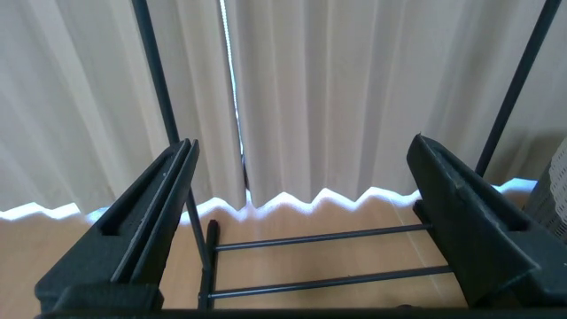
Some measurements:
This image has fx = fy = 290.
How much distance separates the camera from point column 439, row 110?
Point column 439, row 110 sits about 0.885 m away.
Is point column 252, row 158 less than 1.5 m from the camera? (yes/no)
yes
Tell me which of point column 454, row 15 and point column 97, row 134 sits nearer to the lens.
Point column 454, row 15, I think.
